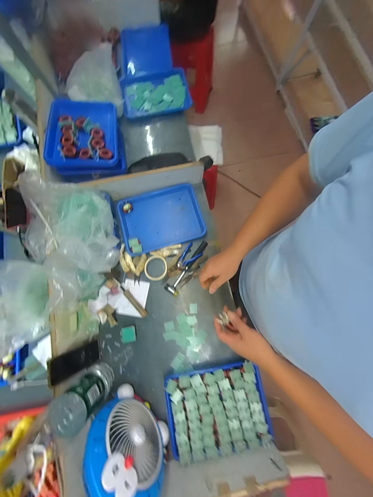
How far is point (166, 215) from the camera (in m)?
0.695
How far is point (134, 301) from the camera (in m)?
0.642
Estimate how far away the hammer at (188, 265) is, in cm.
68.2
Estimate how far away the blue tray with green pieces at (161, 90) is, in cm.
84.1
